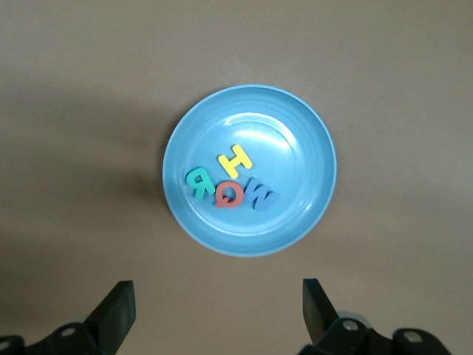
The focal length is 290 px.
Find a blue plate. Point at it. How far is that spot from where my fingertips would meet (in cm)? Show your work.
Where the fingertips would meet: at (219, 282), depth ~ 16.4 cm
Blue plate: at (260, 126), depth ~ 32.9 cm
Forward = object depth - fingertip depth = 32.9 - 16.4 = 16.5 cm
Right of the fingertips ~ 3.6 cm
Down from the fingertips ~ -12.0 cm
Straight-line distance = sqrt(forward**2 + right**2 + down**2) = sqrt(16.5**2 + 3.6**2 + (-12.0)**2) = 20.7 cm
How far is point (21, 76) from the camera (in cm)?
29.2
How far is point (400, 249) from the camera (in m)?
0.395
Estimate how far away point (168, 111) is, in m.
0.318
